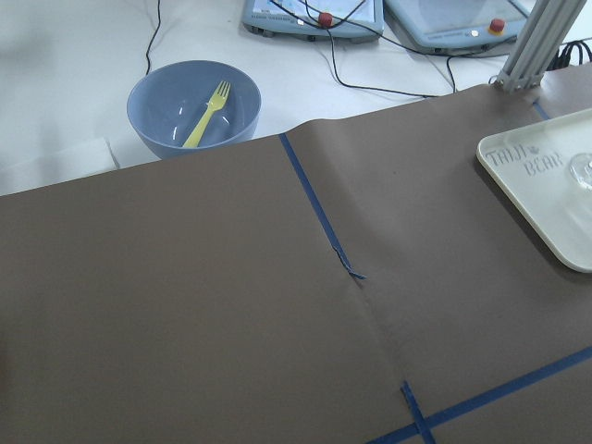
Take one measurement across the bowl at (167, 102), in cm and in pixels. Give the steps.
Actual span ≈ 19.2 cm
Edges: (129, 119), (258, 91)
Apparent span = √((258 − 129)² + (119 − 91)²) = 132 px
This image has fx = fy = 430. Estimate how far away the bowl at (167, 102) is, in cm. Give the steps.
Depth = focal length × actual span / apparent span = 430 × 19.2 / 132 = 62.5 cm
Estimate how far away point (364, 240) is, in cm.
50.8
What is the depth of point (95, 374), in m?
0.408
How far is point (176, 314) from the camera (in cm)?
44.5
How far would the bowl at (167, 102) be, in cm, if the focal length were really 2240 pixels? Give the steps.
Depth = focal length × actual span / apparent span = 2240 × 19.2 / 132 = 325.8 cm
